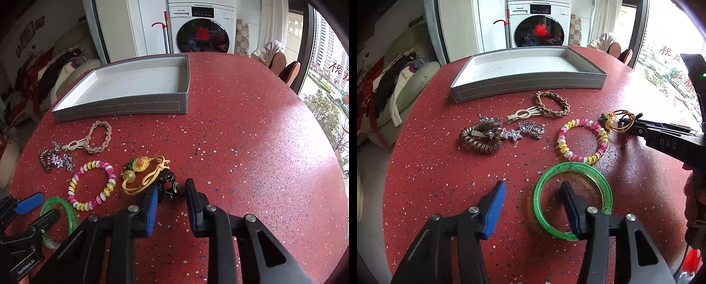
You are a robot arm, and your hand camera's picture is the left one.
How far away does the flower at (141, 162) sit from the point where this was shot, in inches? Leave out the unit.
5.3
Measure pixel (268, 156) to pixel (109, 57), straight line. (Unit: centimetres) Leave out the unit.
125.2
